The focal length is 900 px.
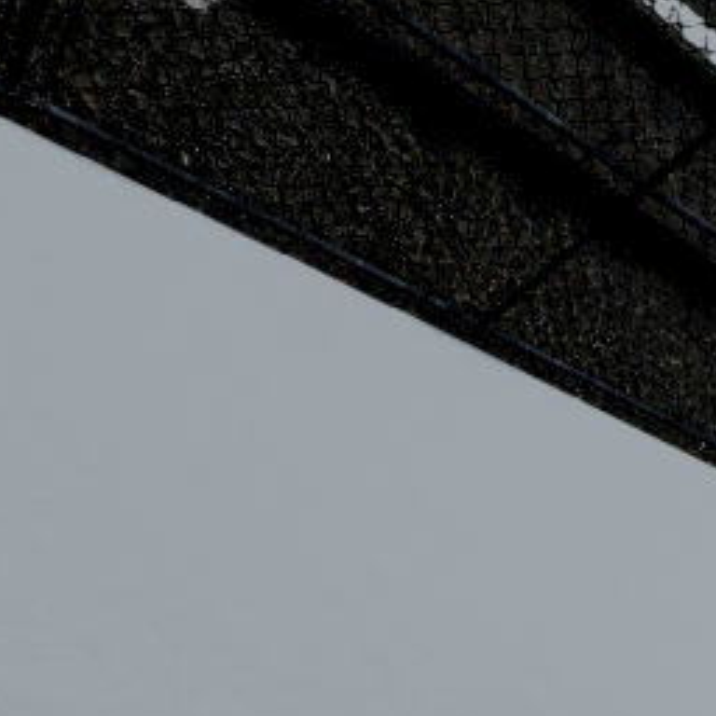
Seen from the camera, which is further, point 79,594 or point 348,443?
point 348,443

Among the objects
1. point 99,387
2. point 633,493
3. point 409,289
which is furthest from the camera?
point 633,493

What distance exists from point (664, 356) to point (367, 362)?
2091 mm

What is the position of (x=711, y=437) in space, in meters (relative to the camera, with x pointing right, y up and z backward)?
(2.03, -0.48, -5.00)

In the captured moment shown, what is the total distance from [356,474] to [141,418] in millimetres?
849

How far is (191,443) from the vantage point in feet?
10.2

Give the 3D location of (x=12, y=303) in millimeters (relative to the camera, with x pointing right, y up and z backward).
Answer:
(-1091, 139, -3013)

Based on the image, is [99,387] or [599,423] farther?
[599,423]

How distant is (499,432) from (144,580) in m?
1.89

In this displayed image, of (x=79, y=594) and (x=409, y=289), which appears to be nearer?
(x=79, y=594)

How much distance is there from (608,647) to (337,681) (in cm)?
144

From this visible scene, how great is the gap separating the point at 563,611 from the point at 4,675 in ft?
7.43

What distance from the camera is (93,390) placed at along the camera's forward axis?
3001 millimetres

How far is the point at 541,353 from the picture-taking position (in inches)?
173

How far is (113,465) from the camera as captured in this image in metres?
2.88

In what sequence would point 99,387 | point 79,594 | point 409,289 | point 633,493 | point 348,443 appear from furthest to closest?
point 633,493 → point 409,289 → point 348,443 → point 99,387 → point 79,594

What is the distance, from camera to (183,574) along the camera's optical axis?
2.79 m

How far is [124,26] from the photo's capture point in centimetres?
385

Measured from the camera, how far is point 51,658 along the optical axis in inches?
96.0

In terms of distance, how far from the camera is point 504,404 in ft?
13.7

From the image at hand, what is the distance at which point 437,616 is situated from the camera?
10.7ft

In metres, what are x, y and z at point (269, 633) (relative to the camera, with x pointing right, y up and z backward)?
(-0.29, -0.91, -2.83)

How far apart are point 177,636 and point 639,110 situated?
201 inches
